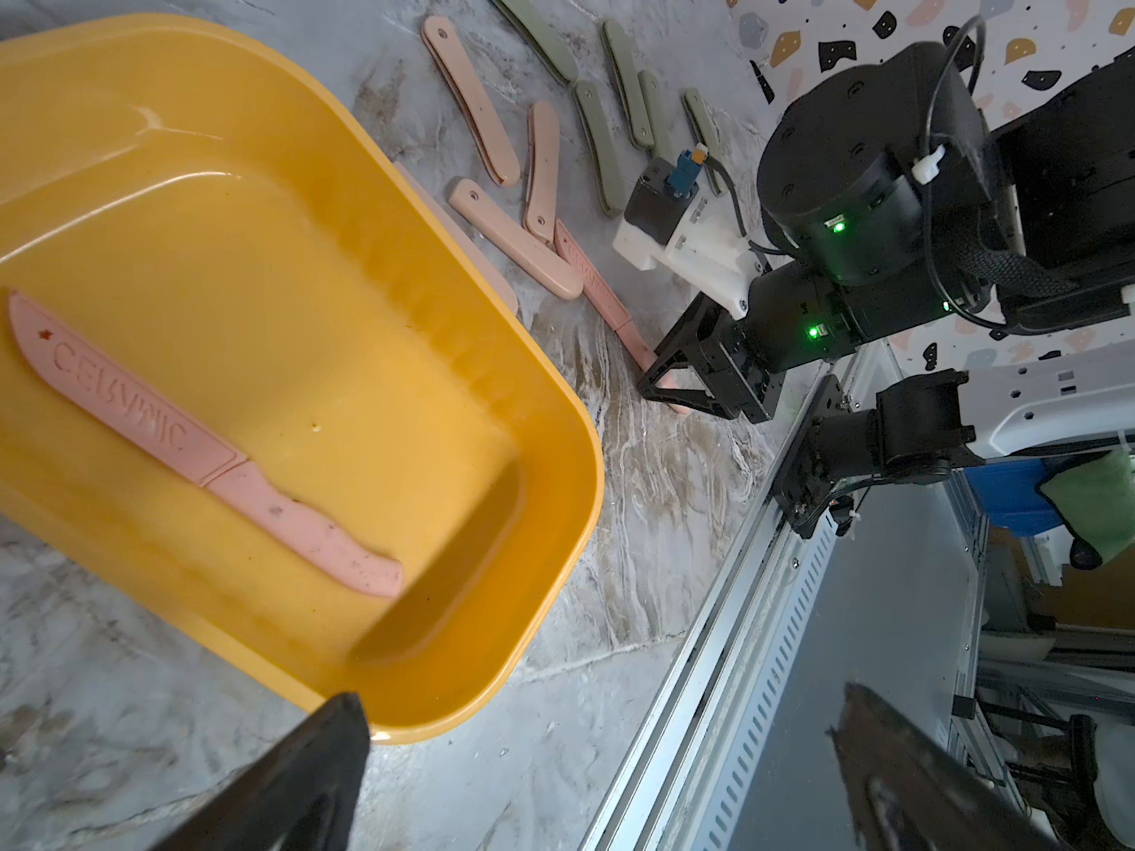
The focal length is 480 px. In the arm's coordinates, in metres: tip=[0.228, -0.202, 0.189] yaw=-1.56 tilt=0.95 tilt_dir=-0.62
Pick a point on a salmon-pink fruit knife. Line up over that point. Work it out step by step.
Salmon-pink fruit knife: at (67, 362)
Going straight down, the gripper lands at: (372, 632)
Error right in the image ~ -0.115 m
Error up in the image ~ 0.094 m
Image right, in the arm's axes = (cos(yaw), sin(yaw)) = (cos(-1.56), sin(-1.56)) = (0.011, -1.000)
Image up, in the arm's axes = (-sin(yaw), cos(yaw)) = (1.000, 0.011)
Move = error right * image right + error up * image up = -0.115 * (0.011, -1.000) + 0.094 * (1.000, 0.011) = (0.093, 0.116) m
Target = tip + move = (0.228, -0.202) + (0.093, 0.116) = (0.321, -0.086) m
Length of the move = sqrt(0.093**2 + 0.116**2) = 0.149 m
Already lined up (within 0.02 m)? 0.149 >= 0.02, so no
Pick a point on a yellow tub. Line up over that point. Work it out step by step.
Yellow tub: at (157, 181)
Going straight down, the gripper lands at: (372, 632)
Error right in the image ~ -0.103 m
Error up in the image ~ 0.170 m
Image right, in the arm's axes = (cos(yaw), sin(yaw)) = (cos(-1.56), sin(-1.56)) = (0.011, -1.000)
Image up, in the arm's axes = (-sin(yaw), cos(yaw)) = (1.000, 0.011)
Move = error right * image right + error up * image up = -0.103 * (0.011, -1.000) + 0.170 * (1.000, 0.011) = (0.169, 0.105) m
Target = tip + move = (0.228, -0.202) + (0.169, 0.105) = (0.397, -0.097) m
Length of the move = sqrt(0.169**2 + 0.105**2) = 0.199 m
Already lined up (within 0.02 m)? 0.199 >= 0.02, so no
